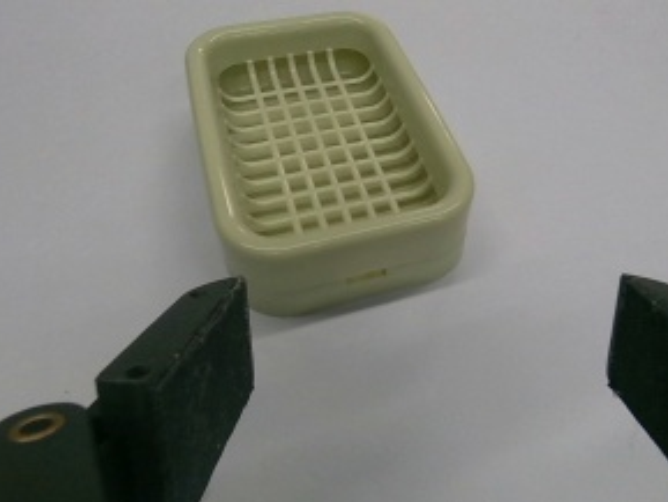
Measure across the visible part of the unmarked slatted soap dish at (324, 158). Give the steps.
Physical span ≈ 8.5 cm
Opposite edges: (205, 184), (445, 124)
Span in the image = √((445 - 205)² + (184 - 124)²) = 247 px
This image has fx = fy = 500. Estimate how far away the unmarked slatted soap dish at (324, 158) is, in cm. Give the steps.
Depth = focal length × physical span / span in the image = 500 × 8.5 / 247 = 17.2 cm
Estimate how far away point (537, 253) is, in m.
0.19
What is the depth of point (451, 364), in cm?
16.3
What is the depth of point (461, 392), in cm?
15.8
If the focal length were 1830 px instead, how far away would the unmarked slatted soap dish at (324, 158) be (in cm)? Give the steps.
Depth = focal length × physical span / span in the image = 1830 × 8.5 / 247 = 63.0 cm
